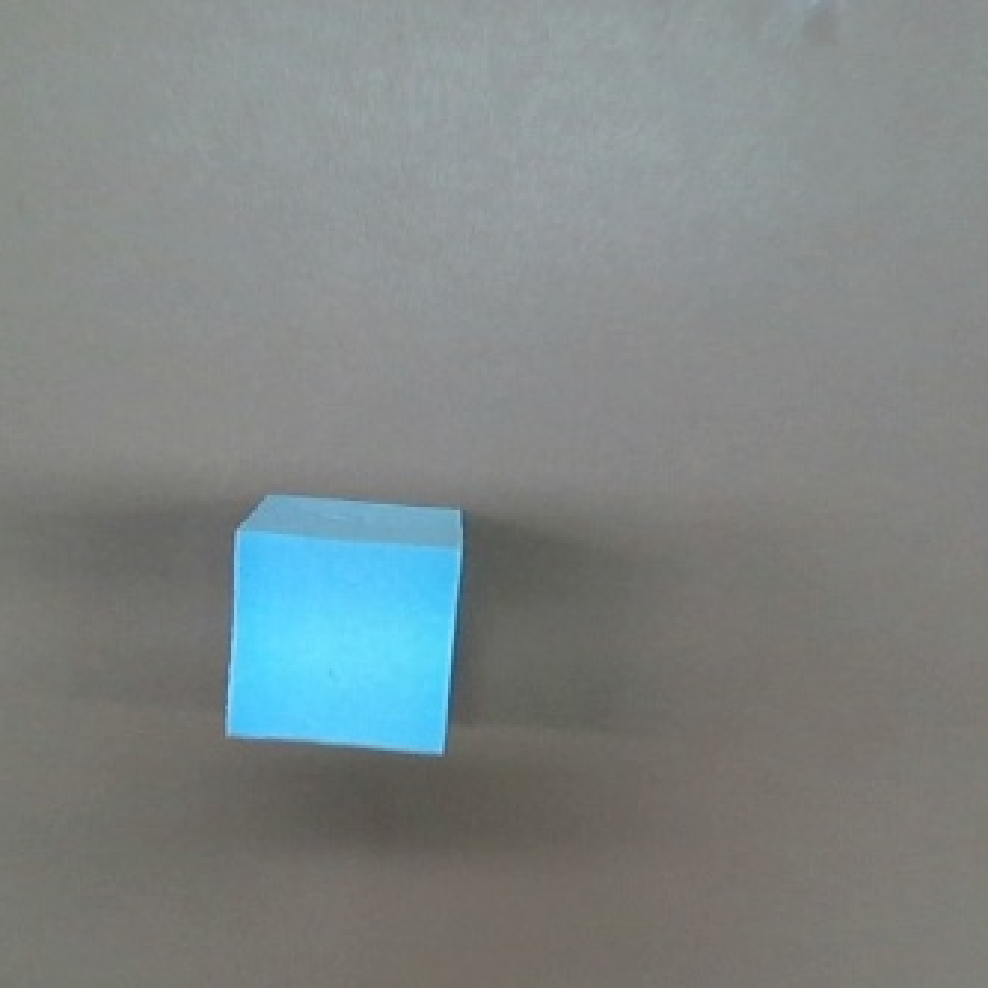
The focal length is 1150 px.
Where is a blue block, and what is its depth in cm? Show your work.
Location: (351, 624)
Edge pixels: (233, 614), (458, 633)
Size in the image = √((458 − 233)² + (633 − 614)²) = 226 px
Actual size ≈ 6.0 cm
Distance from the camera = focal length × actual size / size in the image = 1150 × 6.0 / 226 = 30.5 cm
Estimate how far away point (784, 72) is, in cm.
33.1
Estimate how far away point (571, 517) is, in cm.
36.9
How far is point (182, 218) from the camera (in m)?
0.340
